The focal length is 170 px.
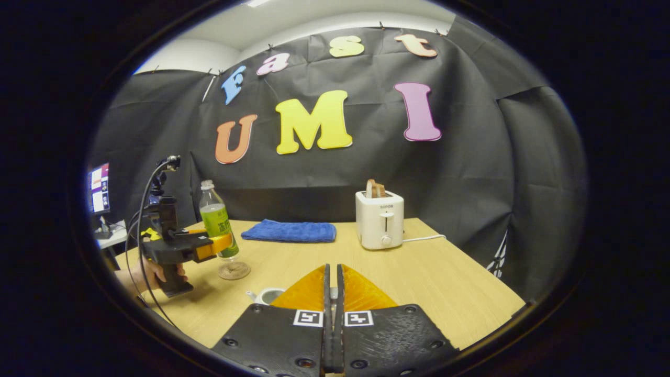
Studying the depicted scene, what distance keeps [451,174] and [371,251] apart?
48.3cm

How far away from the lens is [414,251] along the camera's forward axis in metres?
0.415

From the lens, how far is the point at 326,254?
1.492 feet

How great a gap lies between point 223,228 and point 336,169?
19.70 inches

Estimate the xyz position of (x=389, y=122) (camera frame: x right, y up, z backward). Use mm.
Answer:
(213, 317, -593)

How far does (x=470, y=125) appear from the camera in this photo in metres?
0.491

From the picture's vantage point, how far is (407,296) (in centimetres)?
23.6

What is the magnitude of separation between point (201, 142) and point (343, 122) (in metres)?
0.932

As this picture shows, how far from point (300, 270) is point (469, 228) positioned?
2.357ft

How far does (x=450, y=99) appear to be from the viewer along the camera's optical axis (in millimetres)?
493

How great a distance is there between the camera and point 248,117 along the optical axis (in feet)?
2.469

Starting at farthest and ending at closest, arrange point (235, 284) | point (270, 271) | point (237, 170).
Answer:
point (237, 170) > point (270, 271) > point (235, 284)

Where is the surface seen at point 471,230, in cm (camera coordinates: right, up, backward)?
(61.2, -19.6, -55.8)

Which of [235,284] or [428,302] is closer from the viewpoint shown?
[428,302]

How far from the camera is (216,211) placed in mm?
277

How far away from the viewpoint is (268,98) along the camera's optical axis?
72.1 centimetres

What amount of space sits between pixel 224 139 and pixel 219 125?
0.157 m

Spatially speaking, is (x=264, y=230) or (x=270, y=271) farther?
(x=264, y=230)

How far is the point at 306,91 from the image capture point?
0.670 metres

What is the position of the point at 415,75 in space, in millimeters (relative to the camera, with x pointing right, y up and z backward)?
(360, 608, -514)

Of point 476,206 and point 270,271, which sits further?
point 476,206

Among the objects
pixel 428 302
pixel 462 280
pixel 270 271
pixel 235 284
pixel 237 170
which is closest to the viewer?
pixel 428 302

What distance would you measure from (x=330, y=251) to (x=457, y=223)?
0.567 metres
